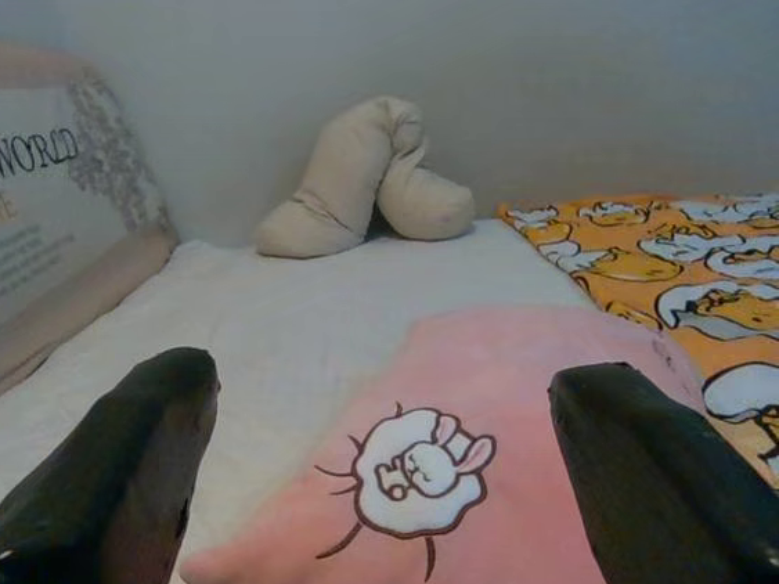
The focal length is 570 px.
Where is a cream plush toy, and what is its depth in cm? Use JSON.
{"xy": [368, 155], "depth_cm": 113.4}
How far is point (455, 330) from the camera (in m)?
0.429
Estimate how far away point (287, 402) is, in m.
0.620
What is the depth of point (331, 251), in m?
1.155
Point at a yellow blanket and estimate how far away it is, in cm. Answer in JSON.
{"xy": [685, 269], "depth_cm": 83.5}
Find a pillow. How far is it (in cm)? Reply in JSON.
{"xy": [426, 540], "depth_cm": 25.0}
